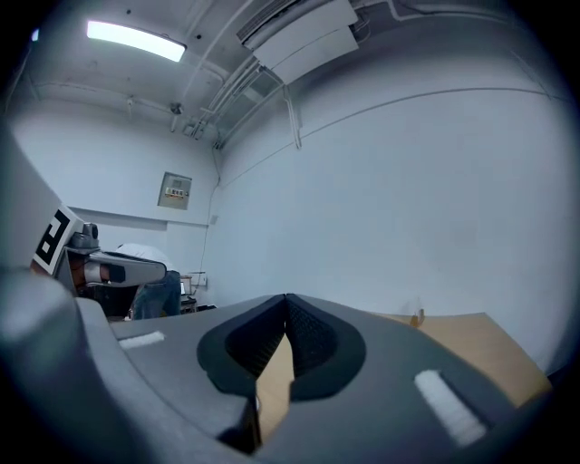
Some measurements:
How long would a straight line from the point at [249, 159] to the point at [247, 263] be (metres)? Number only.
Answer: 1.202
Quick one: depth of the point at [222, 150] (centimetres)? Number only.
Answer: 205.0
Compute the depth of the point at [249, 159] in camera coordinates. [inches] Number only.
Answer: 59.5
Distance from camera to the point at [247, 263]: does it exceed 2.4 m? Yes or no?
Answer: No.
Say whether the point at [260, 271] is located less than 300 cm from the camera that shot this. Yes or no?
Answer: Yes.
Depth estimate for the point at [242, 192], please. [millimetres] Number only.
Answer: 1528
